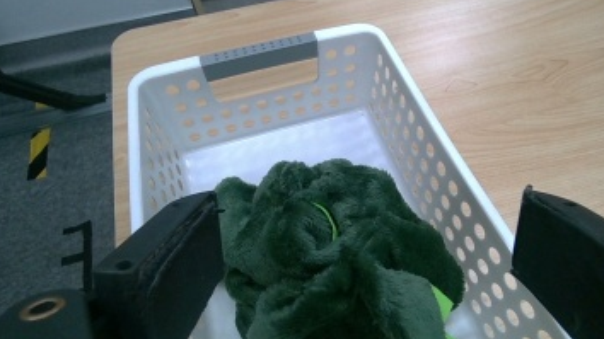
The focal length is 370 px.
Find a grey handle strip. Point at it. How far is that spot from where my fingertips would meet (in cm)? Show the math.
Where the fingertips would meet: pixel (361, 213), depth ≈ 11.4 cm
Grey handle strip: pixel (280, 51), depth ≈ 25.2 cm
Ahead = object depth − fingertip depth = 25.2 − 11.4 = 13.8 cm
Right of the fingertips ≈ -4.3 cm
Down from the fingertips ≈ -10.1 cm
Straight-line distance = √(ahead² + right² + down²) = √(13.8² + (-4.3)² + (-10.1)²) = 17.6 cm
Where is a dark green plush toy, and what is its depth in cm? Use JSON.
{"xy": [340, 264], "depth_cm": 15.7}
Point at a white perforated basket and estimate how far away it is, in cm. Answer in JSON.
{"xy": [355, 116], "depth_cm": 31.0}
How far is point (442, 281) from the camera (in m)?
0.182
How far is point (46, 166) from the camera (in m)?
1.040
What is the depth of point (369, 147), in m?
0.294
